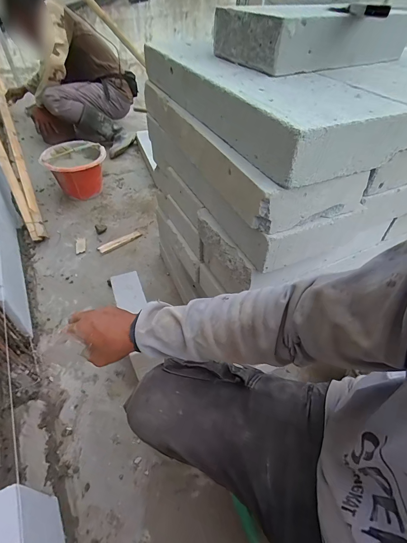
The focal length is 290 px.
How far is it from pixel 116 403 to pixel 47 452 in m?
0.179

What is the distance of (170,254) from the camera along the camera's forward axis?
1.018m

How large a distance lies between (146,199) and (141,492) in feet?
3.914

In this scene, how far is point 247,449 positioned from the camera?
0.412m

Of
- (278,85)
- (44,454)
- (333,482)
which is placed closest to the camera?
(333,482)

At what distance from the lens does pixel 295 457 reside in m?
0.406

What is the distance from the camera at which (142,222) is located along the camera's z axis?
53.33 inches

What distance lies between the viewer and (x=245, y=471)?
408mm

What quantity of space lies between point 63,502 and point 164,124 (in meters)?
0.879

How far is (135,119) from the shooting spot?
7.660 ft

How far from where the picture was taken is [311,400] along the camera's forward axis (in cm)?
42.9

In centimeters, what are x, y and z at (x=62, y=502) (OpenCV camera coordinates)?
(-30.2, 49.4, 61.3)

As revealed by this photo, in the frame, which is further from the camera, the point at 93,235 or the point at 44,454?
the point at 93,235

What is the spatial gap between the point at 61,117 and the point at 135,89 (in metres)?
0.578

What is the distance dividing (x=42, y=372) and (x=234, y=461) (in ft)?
2.126

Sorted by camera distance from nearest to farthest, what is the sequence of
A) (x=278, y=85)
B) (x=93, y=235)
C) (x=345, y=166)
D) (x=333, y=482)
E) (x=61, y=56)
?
(x=333, y=482)
(x=345, y=166)
(x=278, y=85)
(x=93, y=235)
(x=61, y=56)

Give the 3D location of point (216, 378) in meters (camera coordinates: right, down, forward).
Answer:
(0.021, 0.170, 0.454)

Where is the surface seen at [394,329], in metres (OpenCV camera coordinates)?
(0.141, 0.043, 0.212)

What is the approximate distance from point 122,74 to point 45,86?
534 mm

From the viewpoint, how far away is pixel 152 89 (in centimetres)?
72.3

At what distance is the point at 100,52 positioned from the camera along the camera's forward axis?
5.907ft

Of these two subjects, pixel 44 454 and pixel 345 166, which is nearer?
pixel 345 166

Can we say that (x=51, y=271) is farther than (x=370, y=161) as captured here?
Yes
